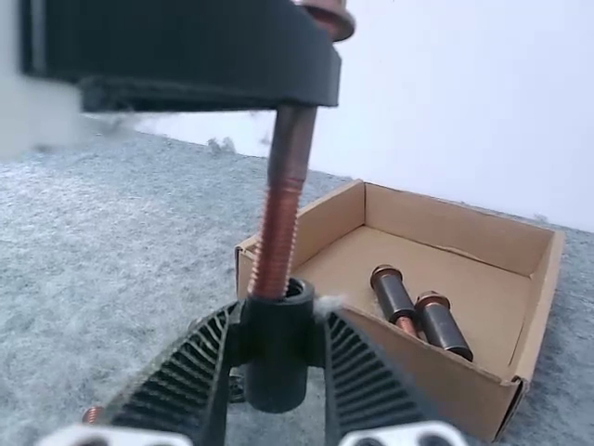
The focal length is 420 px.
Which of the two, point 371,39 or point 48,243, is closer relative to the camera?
point 48,243

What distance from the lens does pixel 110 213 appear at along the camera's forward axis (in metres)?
0.357

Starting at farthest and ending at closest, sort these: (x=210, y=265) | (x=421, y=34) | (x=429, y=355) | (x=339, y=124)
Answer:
1. (x=339, y=124)
2. (x=421, y=34)
3. (x=210, y=265)
4. (x=429, y=355)

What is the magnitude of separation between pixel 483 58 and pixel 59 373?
1.253ft

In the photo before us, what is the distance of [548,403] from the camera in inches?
7.84

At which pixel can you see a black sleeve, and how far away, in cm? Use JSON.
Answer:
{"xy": [276, 357], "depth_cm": 10.7}

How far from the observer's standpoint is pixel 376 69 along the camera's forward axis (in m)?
0.407

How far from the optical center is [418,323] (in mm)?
230

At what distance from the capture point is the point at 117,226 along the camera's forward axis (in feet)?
1.103

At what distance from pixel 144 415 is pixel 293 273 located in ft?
0.679

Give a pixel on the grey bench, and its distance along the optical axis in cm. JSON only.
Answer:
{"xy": [112, 233], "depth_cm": 32.4}

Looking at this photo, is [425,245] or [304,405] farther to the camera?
[425,245]

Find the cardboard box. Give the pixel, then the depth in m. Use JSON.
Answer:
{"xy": [464, 237], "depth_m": 0.308}

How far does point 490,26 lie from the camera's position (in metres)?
0.352

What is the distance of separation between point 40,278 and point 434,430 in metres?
0.275

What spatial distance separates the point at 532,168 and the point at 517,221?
12.3 centimetres

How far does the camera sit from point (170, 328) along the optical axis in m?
0.232

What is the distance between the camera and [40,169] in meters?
0.443

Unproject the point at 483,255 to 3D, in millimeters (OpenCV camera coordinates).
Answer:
(128, 23, 304)

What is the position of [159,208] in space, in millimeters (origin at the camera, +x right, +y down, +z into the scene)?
(-129, -13, 369)
